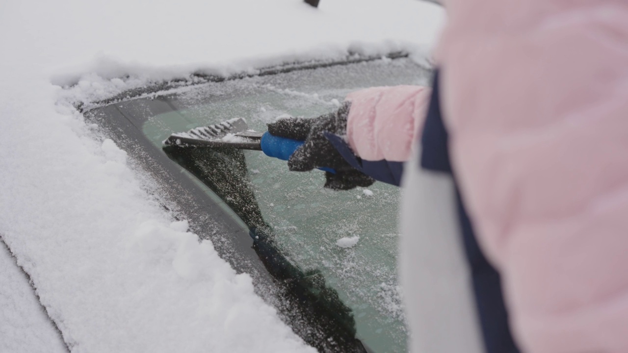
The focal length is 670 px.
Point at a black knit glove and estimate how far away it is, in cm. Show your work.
Location: (321, 147)
Opposite edges: (289, 117), (363, 187)
Apparent size = √((363 - 289)² + (187 - 117)²) = 102 px
True size ≈ 12.1 cm
Depth = focal length × true size / apparent size = 670 × 12.1 / 102 = 79.5 cm
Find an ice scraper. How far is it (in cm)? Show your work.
Location: (236, 140)
Opposite edges: (172, 134), (334, 170)
Apparent size = √((334 - 172)² + (170 - 134)²) = 166 px
True size ≈ 25.9 cm
Depth = focal length × true size / apparent size = 670 × 25.9 / 166 = 104.5 cm
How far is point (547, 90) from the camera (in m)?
0.41
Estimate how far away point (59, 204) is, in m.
0.90
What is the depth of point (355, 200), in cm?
99.5
